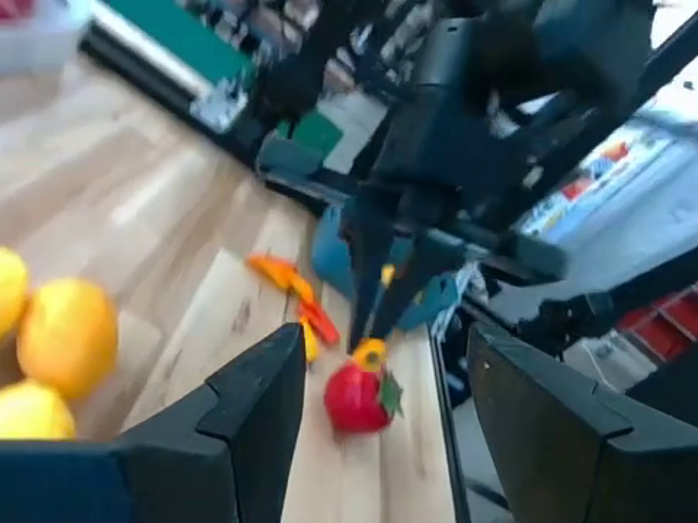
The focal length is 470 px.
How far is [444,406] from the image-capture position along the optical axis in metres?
0.572

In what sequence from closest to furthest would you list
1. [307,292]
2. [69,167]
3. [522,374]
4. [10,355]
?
[522,374]
[10,355]
[69,167]
[307,292]

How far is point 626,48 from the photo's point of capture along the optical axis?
228 mm

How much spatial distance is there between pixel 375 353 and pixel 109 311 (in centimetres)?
17.3

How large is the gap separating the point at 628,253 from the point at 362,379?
9.035 ft

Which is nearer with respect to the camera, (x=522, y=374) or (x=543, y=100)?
(x=522, y=374)

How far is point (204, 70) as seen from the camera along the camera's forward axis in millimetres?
1515

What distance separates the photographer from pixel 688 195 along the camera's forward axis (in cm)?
249.8

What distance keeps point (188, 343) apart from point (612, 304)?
2.342 ft

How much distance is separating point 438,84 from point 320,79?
37.3cm

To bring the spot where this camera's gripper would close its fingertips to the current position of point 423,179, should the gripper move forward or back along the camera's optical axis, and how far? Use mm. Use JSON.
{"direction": "forward", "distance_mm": 144}

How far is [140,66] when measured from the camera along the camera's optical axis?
0.641 m

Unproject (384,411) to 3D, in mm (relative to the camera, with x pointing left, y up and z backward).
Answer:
(-30, -129, -403)

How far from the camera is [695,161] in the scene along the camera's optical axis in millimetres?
2524

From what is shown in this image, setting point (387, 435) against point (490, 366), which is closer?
point (490, 366)

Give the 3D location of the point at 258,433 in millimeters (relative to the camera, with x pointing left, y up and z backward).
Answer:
(13, -25, -68)

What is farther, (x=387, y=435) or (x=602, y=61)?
(x=387, y=435)

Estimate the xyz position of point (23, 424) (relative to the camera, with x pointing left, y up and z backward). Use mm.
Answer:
(159, -80, -227)

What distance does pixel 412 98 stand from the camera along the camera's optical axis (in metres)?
0.263

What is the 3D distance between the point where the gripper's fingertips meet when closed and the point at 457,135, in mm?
167

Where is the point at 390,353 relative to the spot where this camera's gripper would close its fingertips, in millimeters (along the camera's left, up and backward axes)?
(-40, -93, -466)

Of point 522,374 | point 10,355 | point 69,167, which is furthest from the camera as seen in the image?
point 69,167

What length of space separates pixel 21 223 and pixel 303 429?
281 mm

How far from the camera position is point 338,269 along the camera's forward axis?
1.895 feet

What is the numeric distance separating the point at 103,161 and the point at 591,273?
289.0 centimetres

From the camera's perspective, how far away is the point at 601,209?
2.916 metres

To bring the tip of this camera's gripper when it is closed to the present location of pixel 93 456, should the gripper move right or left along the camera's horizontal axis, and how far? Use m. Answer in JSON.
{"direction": "left", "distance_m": 0.029}
